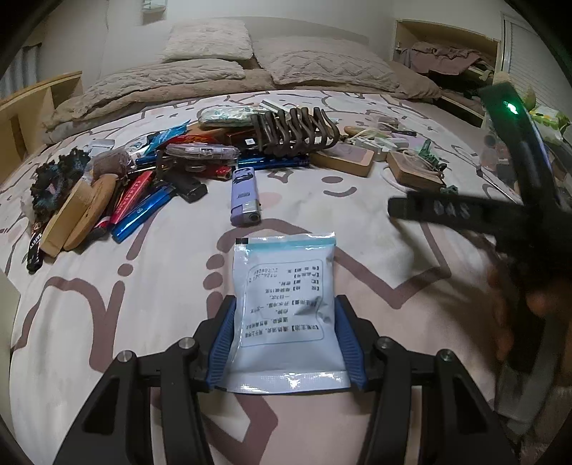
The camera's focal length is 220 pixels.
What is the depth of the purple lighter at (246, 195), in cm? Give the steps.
Actual size ~ 2.2 cm
Opposite edges: (231, 197), (257, 195)
Size in pixels = sqrt((257 - 231)**2 + (197 - 195)**2) = 26 px
Depth = focal length * actual size / size in pixels = 220 * 2.2 / 26 = 18.6 cm
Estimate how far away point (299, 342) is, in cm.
9.6
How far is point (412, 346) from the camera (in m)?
0.098
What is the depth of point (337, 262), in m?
0.143
